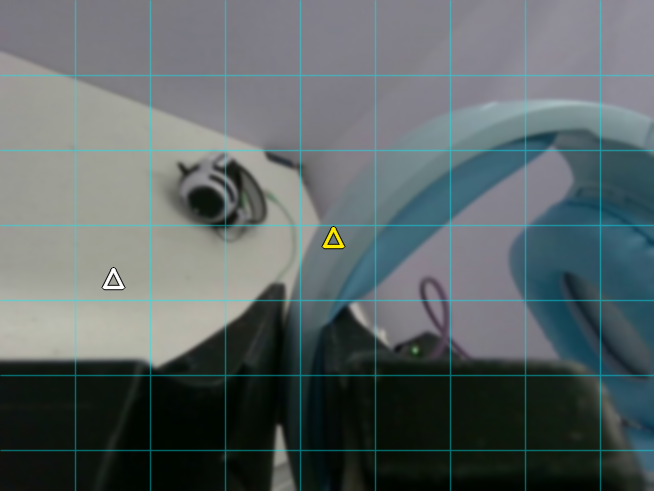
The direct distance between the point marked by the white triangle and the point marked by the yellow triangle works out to 0.532 m.
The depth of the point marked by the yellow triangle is 0.099 m.
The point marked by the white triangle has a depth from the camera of 0.546 m.
